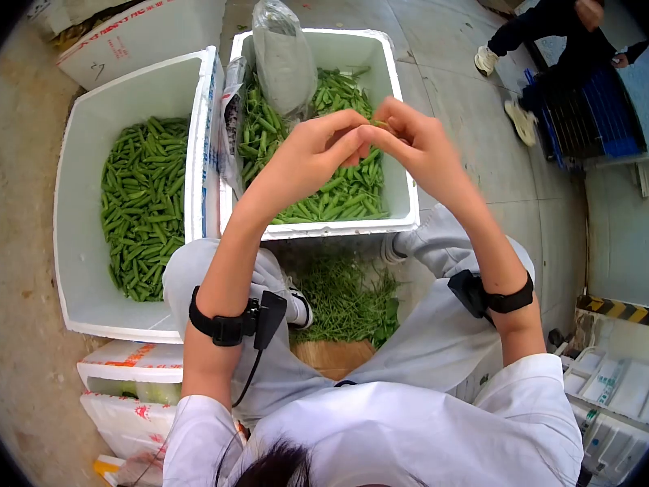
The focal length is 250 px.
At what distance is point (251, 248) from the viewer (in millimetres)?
218

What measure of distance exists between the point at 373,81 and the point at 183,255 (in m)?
0.691

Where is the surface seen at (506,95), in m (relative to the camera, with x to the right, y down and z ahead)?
(0.927, -0.757, 0.840)

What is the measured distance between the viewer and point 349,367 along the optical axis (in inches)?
21.45

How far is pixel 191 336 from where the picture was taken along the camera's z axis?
22.7 cm

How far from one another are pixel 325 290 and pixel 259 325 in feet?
1.378

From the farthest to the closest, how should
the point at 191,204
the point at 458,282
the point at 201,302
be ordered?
the point at 191,204 → the point at 458,282 → the point at 201,302

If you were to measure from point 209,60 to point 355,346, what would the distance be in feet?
2.622

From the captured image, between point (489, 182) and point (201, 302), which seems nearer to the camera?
point (201, 302)

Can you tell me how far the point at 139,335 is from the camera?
0.339 metres

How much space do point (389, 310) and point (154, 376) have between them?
65.6 centimetres

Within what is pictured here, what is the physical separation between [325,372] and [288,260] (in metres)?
0.330

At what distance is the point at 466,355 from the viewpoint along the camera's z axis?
31.3 centimetres

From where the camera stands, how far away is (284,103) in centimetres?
58.1

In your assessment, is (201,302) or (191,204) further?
(191,204)

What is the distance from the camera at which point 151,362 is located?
0.391 m

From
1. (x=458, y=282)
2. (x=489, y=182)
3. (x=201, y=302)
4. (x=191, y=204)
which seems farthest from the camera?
(x=489, y=182)

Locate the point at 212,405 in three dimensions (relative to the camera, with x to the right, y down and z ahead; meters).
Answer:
(-0.114, 0.165, 0.196)

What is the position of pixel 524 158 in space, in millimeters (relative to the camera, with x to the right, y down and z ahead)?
(952, -408, 845)

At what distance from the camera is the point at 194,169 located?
0.374 meters

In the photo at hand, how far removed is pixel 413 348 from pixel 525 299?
0.211 meters

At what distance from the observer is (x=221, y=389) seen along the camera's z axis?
0.236 meters
